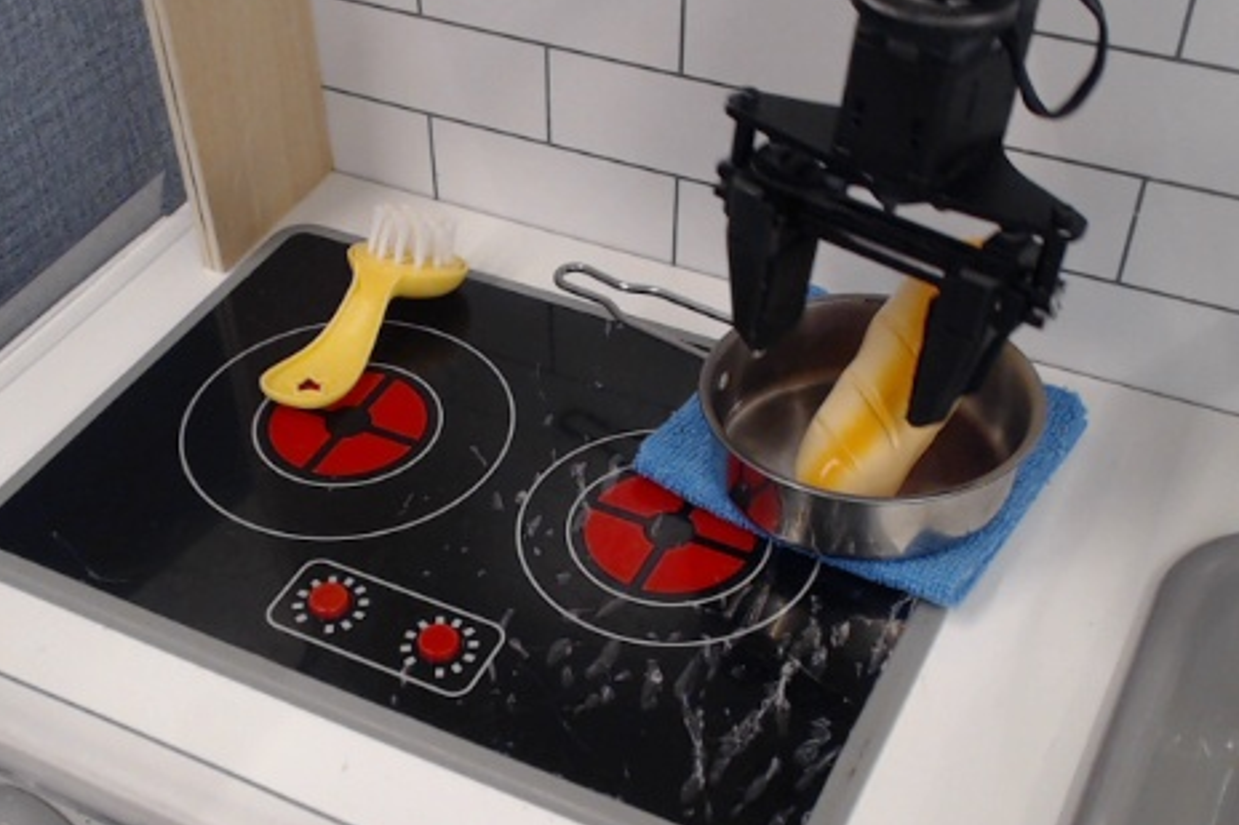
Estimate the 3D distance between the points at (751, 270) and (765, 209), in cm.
2.0
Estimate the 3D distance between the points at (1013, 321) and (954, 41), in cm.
8.5
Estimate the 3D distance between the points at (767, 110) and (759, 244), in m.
0.035
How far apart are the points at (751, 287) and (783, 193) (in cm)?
2.8
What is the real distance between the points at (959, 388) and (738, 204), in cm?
7.8
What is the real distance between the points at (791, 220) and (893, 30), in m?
0.073
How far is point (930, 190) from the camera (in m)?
0.406
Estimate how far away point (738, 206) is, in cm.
44.2
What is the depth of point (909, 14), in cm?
37.6
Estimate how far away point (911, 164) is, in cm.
40.5
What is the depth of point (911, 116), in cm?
39.8
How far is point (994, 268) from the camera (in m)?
0.408
